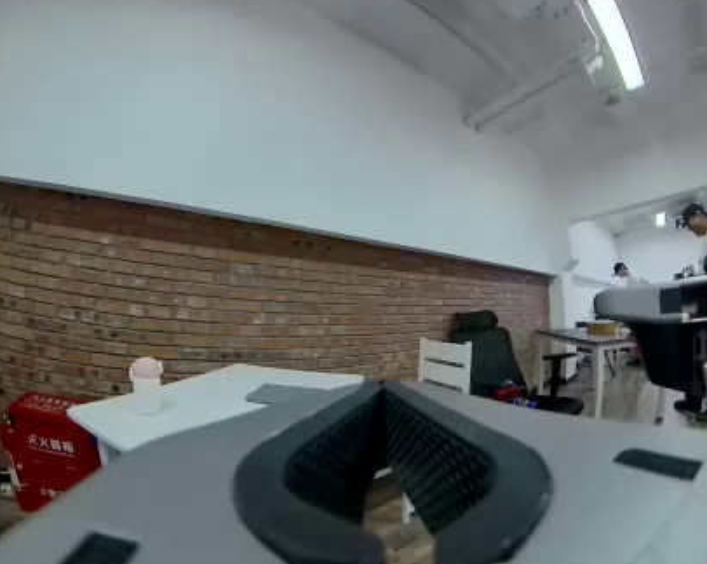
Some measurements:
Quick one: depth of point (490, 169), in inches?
86 in
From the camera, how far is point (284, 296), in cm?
135 cm
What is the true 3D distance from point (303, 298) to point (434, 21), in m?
2.26 m
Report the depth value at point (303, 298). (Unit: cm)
139 cm
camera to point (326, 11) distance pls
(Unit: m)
1.35 m
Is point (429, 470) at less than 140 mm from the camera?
yes
